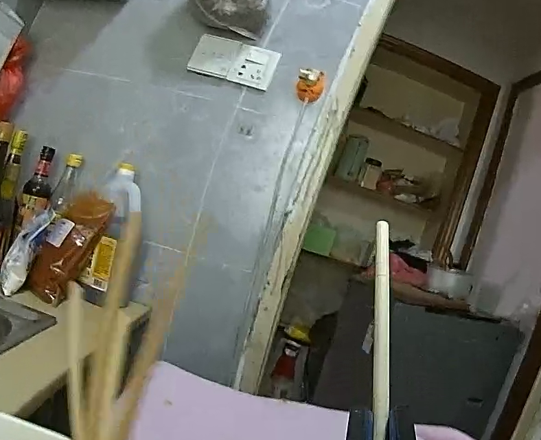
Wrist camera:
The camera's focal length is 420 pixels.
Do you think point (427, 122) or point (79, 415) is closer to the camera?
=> Point (79, 415)
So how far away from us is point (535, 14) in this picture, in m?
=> 1.54m
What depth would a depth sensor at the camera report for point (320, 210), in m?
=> 2.16m
